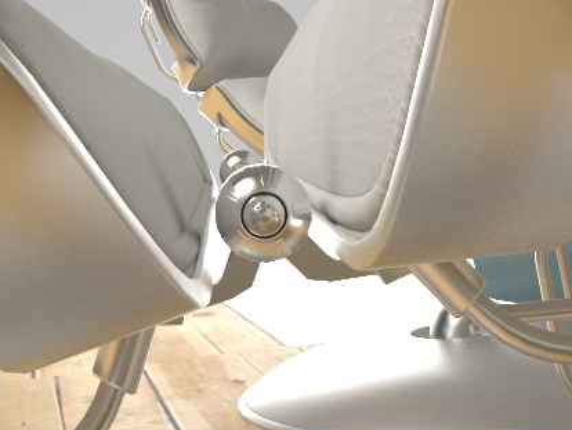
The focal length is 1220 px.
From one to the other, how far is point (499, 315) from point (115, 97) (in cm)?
9

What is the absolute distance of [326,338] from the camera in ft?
6.38

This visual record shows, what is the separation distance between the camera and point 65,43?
0.21 metres

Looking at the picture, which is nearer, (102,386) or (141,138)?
(102,386)

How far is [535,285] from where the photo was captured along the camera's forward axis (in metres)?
2.30

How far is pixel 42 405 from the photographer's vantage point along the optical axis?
1.63 meters

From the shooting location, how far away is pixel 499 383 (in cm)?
133

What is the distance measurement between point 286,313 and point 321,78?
1966mm

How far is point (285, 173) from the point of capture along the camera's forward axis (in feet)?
0.82

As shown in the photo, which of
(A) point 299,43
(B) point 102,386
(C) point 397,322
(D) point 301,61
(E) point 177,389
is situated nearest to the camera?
(B) point 102,386

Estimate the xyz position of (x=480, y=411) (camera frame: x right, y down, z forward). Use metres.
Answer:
(0.20, 0.20, 1.29)

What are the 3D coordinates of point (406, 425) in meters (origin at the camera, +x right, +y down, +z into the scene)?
(0.12, 0.22, 1.30)

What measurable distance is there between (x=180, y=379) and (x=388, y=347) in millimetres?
370

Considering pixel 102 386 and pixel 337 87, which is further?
pixel 337 87

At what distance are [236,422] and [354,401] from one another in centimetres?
16

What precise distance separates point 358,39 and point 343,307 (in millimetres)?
2048

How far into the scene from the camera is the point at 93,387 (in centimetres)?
172

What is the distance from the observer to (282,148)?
0.48m

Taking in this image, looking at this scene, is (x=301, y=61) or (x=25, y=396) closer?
(x=301, y=61)

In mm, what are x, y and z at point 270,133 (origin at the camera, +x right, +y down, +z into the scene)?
(-8, -40, 596)

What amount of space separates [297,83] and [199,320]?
74.9 inches

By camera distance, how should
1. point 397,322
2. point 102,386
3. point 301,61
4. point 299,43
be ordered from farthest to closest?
point 397,322 → point 299,43 → point 301,61 → point 102,386

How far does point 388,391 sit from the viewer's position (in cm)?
135
